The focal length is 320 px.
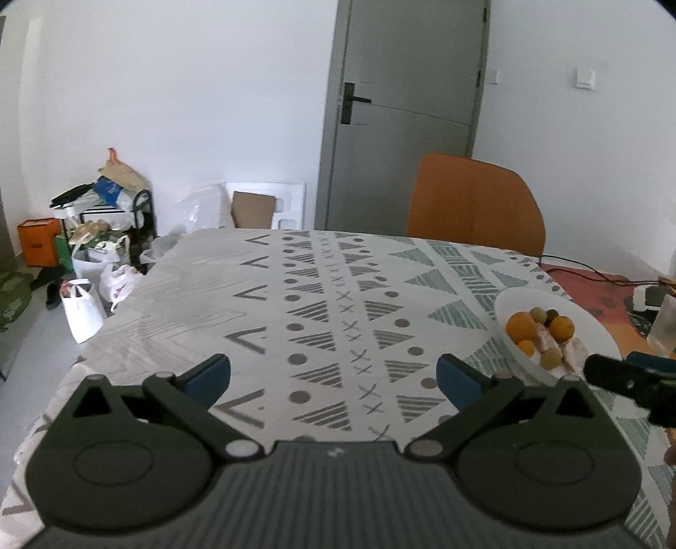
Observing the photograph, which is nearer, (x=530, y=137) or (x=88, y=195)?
(x=530, y=137)

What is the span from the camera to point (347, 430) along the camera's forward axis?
23.6 cm

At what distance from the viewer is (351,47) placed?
130.8cm

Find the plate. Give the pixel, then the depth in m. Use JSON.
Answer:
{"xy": [592, 325], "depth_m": 0.339}

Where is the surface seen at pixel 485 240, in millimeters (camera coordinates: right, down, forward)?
(448, -124, 858)

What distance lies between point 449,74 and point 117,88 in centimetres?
191.9

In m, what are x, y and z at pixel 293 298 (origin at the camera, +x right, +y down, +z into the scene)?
(-0.051, 0.019, 0.379)

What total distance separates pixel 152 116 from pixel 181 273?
1561 mm

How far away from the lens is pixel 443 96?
1471mm

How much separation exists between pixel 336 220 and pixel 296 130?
56.3 cm

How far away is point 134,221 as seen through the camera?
57.68 inches

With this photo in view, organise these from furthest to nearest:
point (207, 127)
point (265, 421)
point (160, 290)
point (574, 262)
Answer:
1. point (207, 127)
2. point (574, 262)
3. point (160, 290)
4. point (265, 421)

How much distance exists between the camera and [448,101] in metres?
1.49

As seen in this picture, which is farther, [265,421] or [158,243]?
[158,243]

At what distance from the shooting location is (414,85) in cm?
143.3

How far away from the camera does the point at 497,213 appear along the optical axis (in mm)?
839

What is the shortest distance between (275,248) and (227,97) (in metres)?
1.38

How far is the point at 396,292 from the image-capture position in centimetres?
40.7
